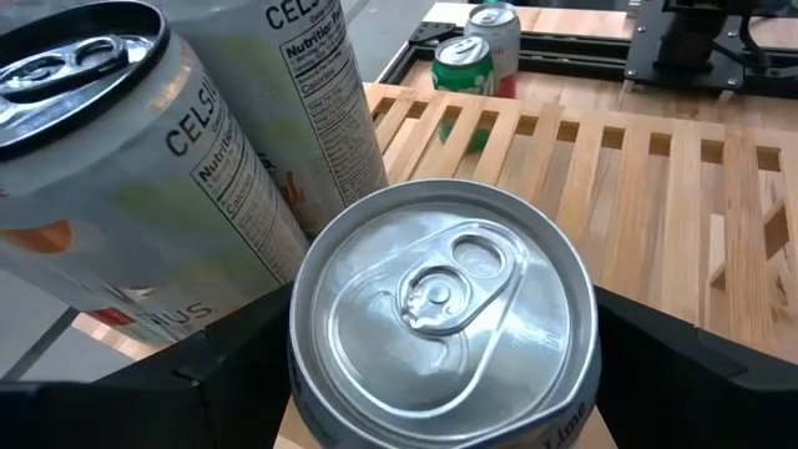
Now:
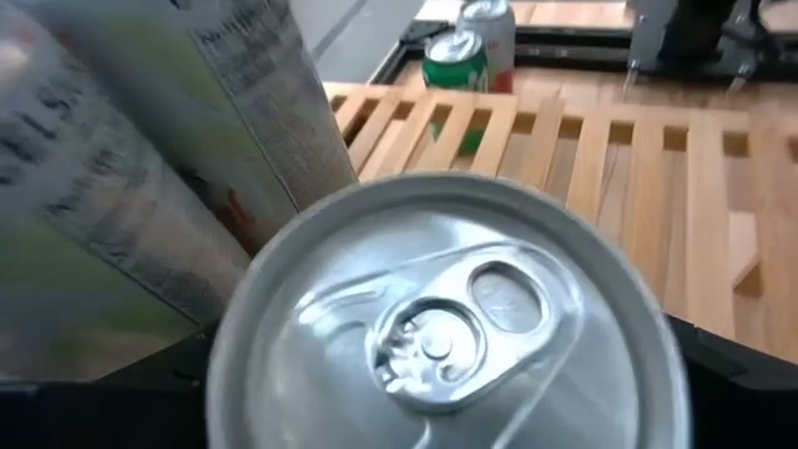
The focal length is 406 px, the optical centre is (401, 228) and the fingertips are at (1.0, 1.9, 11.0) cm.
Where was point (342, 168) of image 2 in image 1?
[375, 158]
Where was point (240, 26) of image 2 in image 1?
[314, 42]
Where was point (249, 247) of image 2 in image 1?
[300, 219]
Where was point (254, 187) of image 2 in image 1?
[305, 169]
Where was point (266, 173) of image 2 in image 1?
[318, 158]
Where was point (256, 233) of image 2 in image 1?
[304, 208]
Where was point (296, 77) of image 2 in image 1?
[350, 83]
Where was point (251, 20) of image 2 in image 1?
[323, 38]
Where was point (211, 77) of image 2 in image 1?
[290, 82]
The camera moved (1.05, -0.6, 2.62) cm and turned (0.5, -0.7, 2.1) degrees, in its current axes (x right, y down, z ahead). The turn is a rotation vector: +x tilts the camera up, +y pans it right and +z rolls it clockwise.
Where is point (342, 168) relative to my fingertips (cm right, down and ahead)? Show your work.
Same point in image 1: (375, 158)
Lens distortion: small
Corrected for the turn = (375, 158) rotated by (-0.5, 0.7, -2.1) degrees = (378, 163)
Disparity in x = 378 − 342 = 36 px
Pixels from centre = 378 − 401 = -23 px
Depth = (focal length × move right − pixels from centre × move ahead) ÷ disparity = (406 × 1.05 − (-23) × 2.62) ÷ 36 = (426.3 − (-60.26)) ÷ 36 = 486.56 ÷ 36 = 13.5 cm
Right of the camera = (x − centre x) × depth ÷ focal length = (342 − 401) × 13.5 ÷ 406 = -2.0 cm
Down from the camera = (y − centre y) × depth ÷ focal length = (168 − 228) × 13.5 ÷ 406 = -2.0 cm
Offset = (right, down, depth) − fingertips = (-2.0, -2.0, 13.5) − (1.0, 1.9, 11.0) = (-3.0, -3.9, 2.5) cm
Between the fingers? no
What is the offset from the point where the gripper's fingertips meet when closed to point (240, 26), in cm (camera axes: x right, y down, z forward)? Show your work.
Same point in image 1: (314, 42)
Lens distortion: small
Corrected for the turn = (314, 42) rotated by (-0.5, 0.7, -2.1) degrees = (313, 50)
Disparity in x = 313 − 240 = 73 px
Pixels from centre = 313 − 401 = -88 px
Depth = (focal length × move right − pixels from centre × move ahead) ÷ disparity = (406 × 1.05 − (-88) × 2.62) ÷ 73 = (426.3 − (-230.56)) ÷ 73 = 656.86 ÷ 73 = 9.0 cm
Right of the camera = (x − centre x) × depth ÷ focal length = (240 − 401) × 9.0 ÷ 406 = -3.6 cm
Down from the camera = (y − centre y) × depth ÷ focal length = (26 − 228) × 9.0 ÷ 406 = -4.5 cm
Offset = (right, down, depth) − fingertips = (-3.6, -4.5, 9.0) − (1.0, 1.9, 11.0) = (-4.6, -6.4, -2.0) cm
Between the fingers? no
